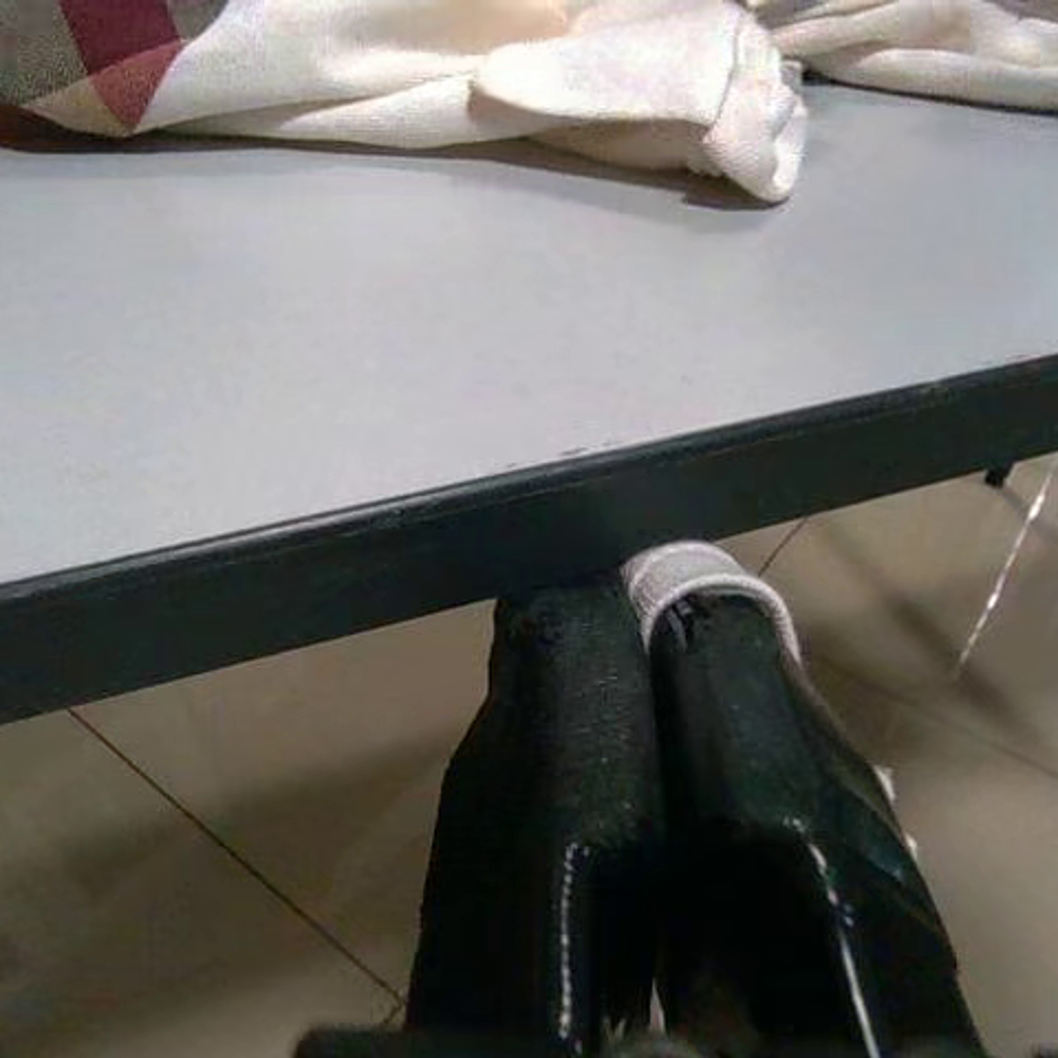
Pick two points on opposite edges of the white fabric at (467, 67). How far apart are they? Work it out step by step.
Physical span ≈ 11.8 cm
Edges: (198, 36), (802, 106)
Span in the image = √((802 − 198)² + (106 − 36)²) = 608 px
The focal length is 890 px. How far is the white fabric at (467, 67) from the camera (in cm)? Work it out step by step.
Depth = focal length × physical span / span in the image = 890 × 11.8 / 608 = 17.3 cm
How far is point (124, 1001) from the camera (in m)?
0.795
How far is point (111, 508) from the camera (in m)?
0.095
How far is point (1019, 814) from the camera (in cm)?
91.6
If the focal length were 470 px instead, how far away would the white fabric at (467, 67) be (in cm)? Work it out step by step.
Depth = focal length × physical span / span in the image = 470 × 11.8 / 608 = 9.1 cm
